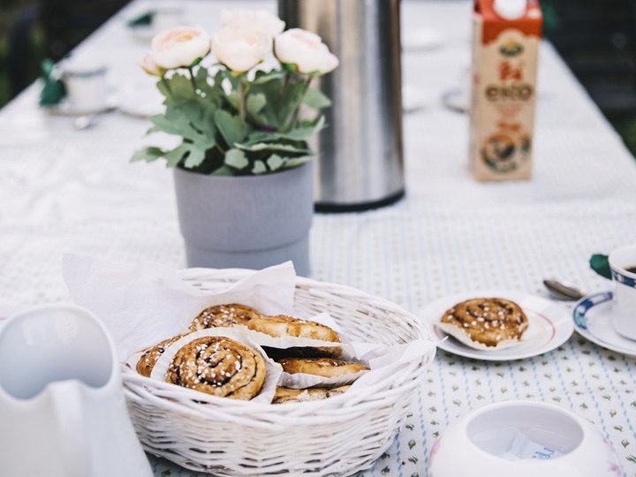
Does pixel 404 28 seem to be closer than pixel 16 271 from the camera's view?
No

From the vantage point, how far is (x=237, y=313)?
0.78 metres

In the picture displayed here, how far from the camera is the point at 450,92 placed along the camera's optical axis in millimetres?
1789

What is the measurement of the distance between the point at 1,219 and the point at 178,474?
2.31ft

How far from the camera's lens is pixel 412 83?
6.25ft

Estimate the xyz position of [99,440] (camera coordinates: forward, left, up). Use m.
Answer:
(0.52, 0.13, -0.12)

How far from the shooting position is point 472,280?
1021 mm

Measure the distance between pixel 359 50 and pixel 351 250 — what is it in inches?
10.8

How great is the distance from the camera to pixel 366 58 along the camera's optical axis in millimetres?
1140

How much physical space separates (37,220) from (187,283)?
20.8 inches

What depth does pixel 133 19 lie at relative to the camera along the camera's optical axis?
2.22 meters

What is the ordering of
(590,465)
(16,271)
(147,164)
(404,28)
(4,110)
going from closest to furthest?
1. (590,465)
2. (16,271)
3. (147,164)
4. (4,110)
5. (404,28)

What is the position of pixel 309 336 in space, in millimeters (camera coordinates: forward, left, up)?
(696, 7, -82)

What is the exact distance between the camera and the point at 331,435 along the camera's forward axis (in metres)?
0.61

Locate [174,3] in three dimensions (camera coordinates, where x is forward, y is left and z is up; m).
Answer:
(2.58, 0.44, 0.72)

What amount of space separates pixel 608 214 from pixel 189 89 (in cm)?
64

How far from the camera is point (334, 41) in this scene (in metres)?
1.13

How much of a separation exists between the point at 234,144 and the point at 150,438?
35 centimetres

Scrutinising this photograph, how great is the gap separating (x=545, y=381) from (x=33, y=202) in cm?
85

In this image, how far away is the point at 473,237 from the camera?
115 cm

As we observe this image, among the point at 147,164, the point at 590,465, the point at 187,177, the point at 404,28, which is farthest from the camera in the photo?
the point at 404,28

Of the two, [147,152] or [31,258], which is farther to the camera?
[31,258]

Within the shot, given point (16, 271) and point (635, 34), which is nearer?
point (16, 271)
